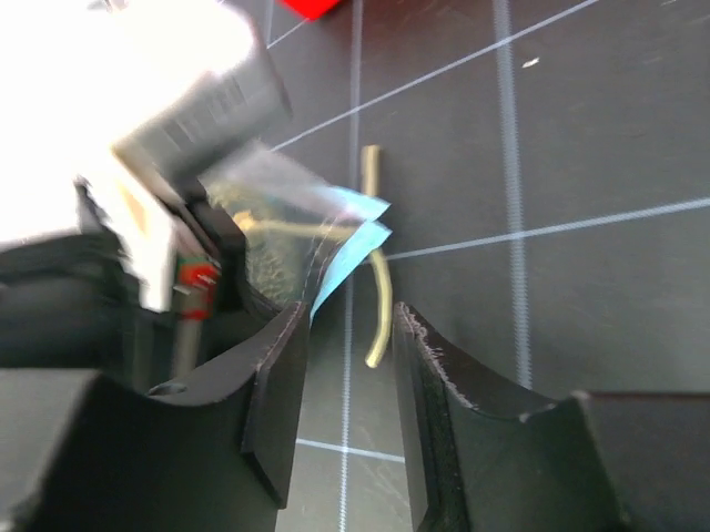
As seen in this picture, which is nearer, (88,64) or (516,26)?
(88,64)

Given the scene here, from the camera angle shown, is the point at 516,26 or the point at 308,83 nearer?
the point at 516,26

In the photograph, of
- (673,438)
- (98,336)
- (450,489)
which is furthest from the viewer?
(98,336)

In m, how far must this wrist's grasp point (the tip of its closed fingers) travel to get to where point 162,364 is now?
0.06

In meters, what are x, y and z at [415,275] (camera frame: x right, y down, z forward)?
(0.032, 0.005, 0.238)

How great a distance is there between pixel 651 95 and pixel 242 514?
211 millimetres

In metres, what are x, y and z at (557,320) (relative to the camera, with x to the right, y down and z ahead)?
(0.087, 0.024, 0.187)

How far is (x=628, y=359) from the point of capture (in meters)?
0.17

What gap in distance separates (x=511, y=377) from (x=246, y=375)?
146 millimetres

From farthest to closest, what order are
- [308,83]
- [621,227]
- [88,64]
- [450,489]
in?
[308,83], [621,227], [88,64], [450,489]

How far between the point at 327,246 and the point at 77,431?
0.693ft

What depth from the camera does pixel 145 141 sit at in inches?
3.86

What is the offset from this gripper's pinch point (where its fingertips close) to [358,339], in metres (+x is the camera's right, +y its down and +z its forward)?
(0.004, 0.026, 0.105)

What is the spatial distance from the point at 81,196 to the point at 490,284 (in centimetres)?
17.4

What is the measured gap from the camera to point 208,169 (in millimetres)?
113

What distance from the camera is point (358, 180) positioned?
0.28 meters

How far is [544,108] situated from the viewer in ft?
0.68

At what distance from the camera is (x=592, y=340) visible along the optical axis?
0.18m

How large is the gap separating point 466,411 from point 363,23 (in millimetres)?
310

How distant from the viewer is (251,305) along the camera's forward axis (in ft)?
0.51

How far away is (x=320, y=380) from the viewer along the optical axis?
268 mm

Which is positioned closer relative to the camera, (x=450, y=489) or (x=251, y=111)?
(x=450, y=489)

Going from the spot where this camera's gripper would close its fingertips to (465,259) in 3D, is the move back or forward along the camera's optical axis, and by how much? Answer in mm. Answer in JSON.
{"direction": "forward", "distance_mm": 71}

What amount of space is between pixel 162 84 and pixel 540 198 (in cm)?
16.7

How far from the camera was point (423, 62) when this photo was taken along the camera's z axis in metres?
0.26

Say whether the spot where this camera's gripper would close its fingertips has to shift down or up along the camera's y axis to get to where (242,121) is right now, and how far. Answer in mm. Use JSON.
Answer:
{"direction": "up", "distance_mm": 54}

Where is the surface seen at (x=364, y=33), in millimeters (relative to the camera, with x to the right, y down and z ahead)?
(5, -162, 302)
